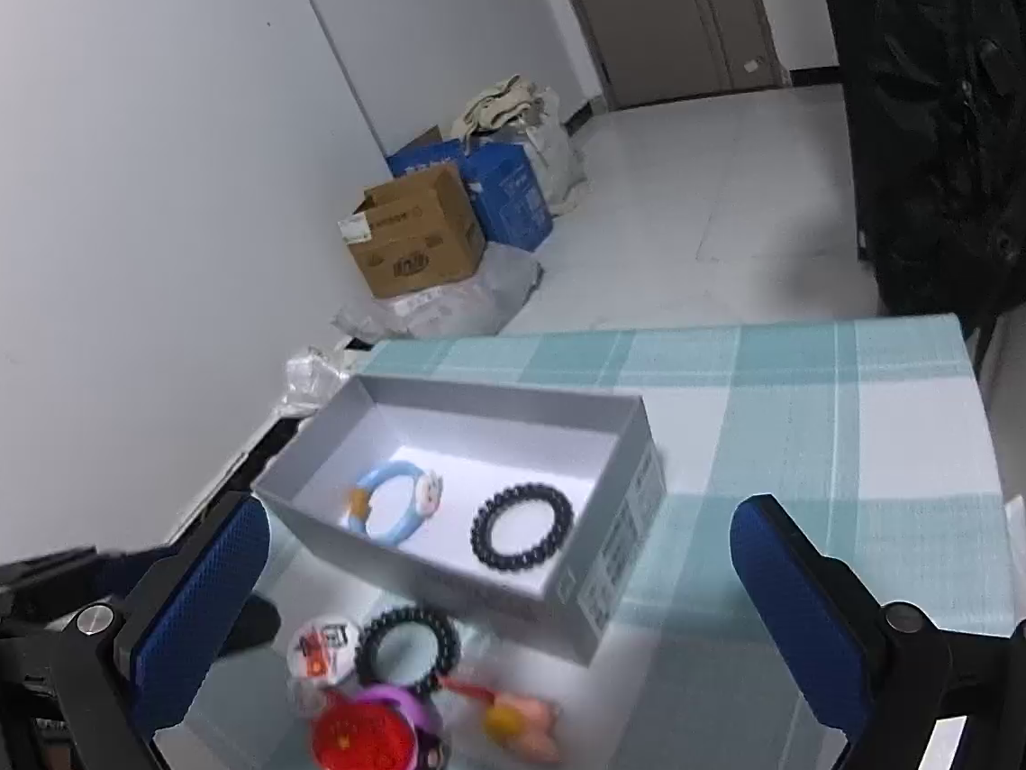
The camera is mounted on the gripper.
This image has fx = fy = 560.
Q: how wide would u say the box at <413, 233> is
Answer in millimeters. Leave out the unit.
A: 295
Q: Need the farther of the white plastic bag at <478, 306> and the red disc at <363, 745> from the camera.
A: white plastic bag
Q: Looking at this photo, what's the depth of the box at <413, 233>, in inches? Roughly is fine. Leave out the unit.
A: 47
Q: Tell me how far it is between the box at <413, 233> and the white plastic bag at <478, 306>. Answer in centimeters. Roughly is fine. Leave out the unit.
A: 21
